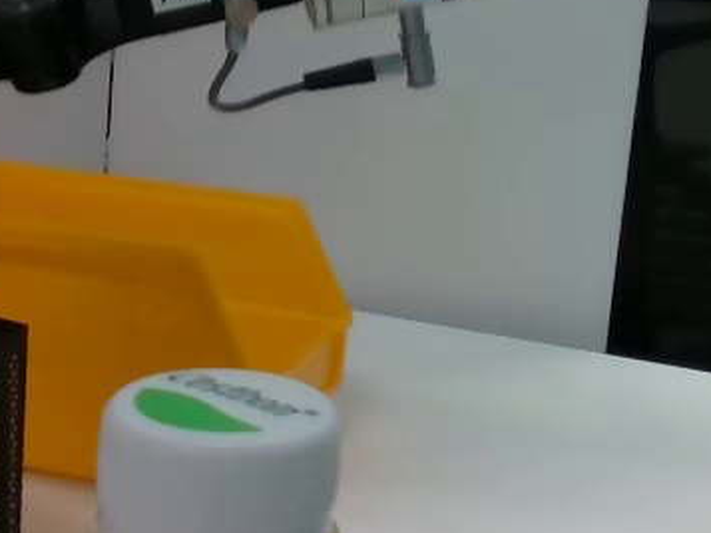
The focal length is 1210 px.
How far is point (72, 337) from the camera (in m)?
0.54
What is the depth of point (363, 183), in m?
0.91
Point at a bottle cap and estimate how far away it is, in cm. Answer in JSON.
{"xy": [220, 460], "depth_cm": 15.5}
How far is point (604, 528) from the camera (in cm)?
55.7
